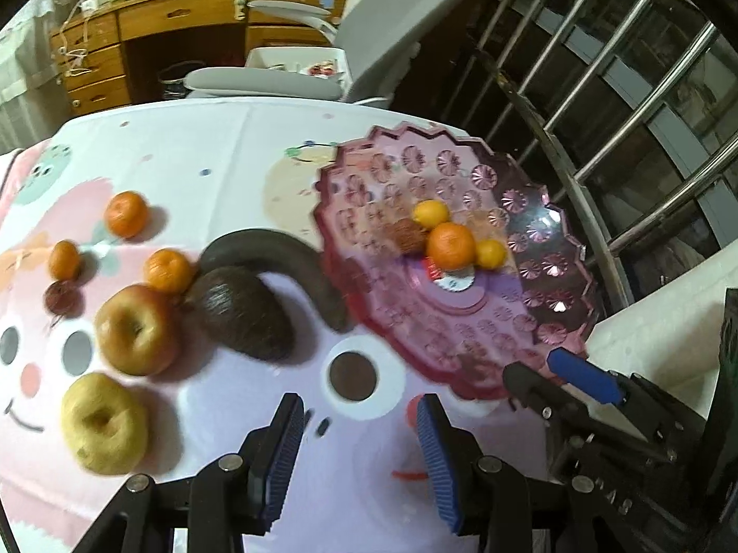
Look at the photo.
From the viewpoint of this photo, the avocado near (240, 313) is 201 mm away.
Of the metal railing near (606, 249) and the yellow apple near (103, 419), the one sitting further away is the metal railing.
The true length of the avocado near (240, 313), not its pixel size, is 75 mm.
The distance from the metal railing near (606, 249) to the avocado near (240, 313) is 409 mm.
